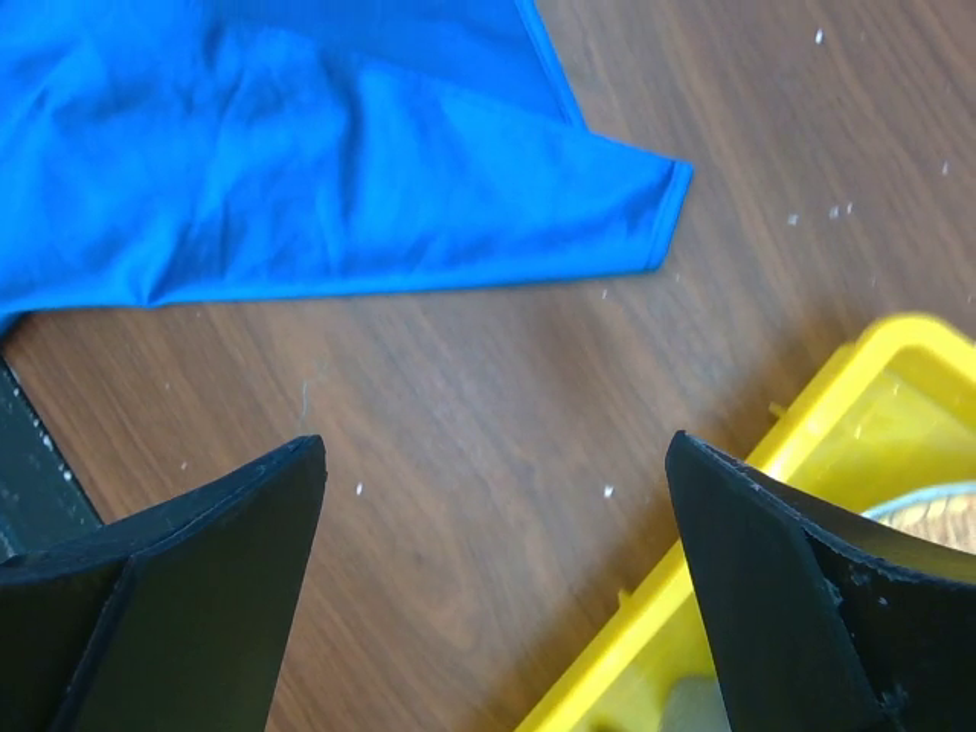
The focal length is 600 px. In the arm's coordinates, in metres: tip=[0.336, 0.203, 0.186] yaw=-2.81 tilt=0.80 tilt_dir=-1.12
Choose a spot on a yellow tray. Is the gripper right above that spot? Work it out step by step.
Yellow tray: pixel (879, 427)
Going straight down, the gripper lands at: (539, 380)
Error right in the picture ~ 0.172 m
Error up in the picture ~ -0.022 m
Picture right, in the arm's axes = (cos(yaw), sin(yaw)) = (cos(-2.81), sin(-2.81)) = (-0.946, -0.326)
Picture up, in the arm's axes = (-sin(yaw), cos(yaw)) = (0.326, -0.946)
Move = error right * picture right + error up * picture up = 0.172 * (-0.946, -0.326) + (-0.022) * (0.326, -0.946) = (-0.170, -0.035) m
New position = tip + move = (0.336, 0.203) + (-0.170, -0.035) = (0.166, 0.168) m
Distance to move = sqrt((-0.170)**2 + (-0.035)**2) = 0.174 m
Lined up (within 0.02 m)? 0.174 >= 0.02, so no
